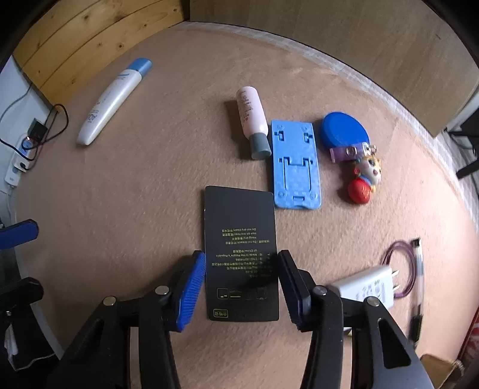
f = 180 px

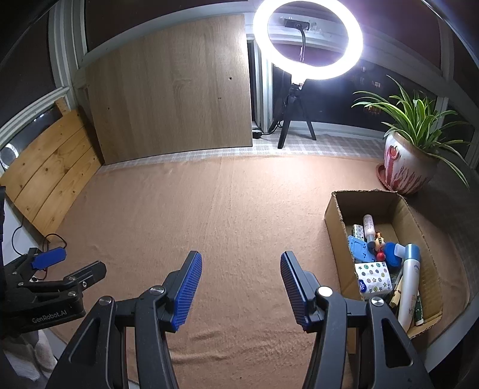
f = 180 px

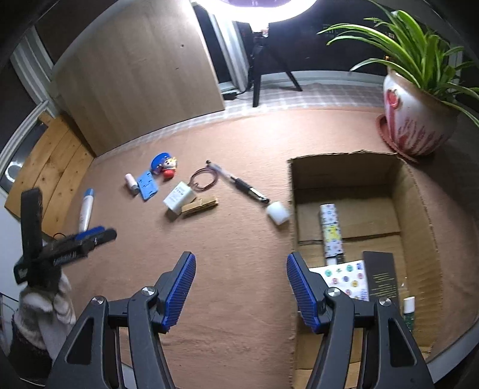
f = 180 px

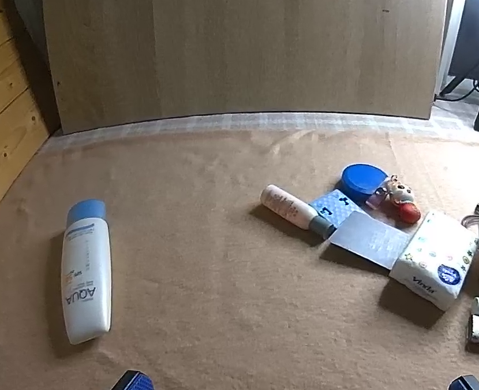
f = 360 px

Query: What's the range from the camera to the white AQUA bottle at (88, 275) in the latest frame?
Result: Approximately 0.262 m.
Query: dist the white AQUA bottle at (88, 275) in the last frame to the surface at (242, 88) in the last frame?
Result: Best guess: 0.317 m.
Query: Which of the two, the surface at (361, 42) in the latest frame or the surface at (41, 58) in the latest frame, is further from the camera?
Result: The surface at (41, 58) in the latest frame is farther.
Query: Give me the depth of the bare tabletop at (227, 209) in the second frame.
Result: About 0.361 m from the camera.
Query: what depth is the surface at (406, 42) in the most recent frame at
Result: 0.410 m.
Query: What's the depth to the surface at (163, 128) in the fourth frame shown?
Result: 0.480 m or so.
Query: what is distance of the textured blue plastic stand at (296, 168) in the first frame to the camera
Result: 0.134 m or so.
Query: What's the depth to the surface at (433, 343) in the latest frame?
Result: Roughly 0.210 m from the viewpoint.
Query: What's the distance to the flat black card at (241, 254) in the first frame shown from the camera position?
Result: Roughly 0.124 m from the viewpoint.
